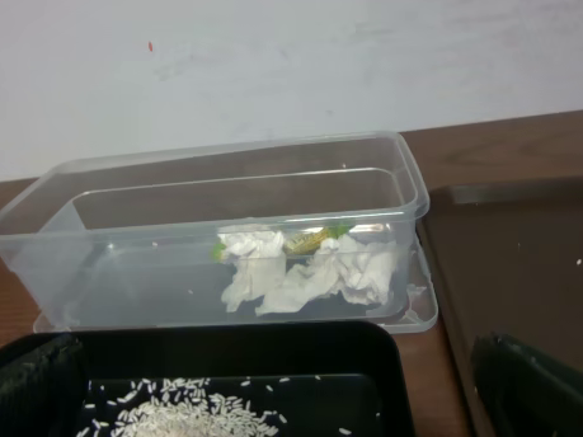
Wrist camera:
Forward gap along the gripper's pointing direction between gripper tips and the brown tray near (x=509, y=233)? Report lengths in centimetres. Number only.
25.5
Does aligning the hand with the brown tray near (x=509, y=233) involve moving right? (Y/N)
Y
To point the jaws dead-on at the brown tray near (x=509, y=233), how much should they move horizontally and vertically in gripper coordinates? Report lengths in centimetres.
right by 21.1 / down by 11.1
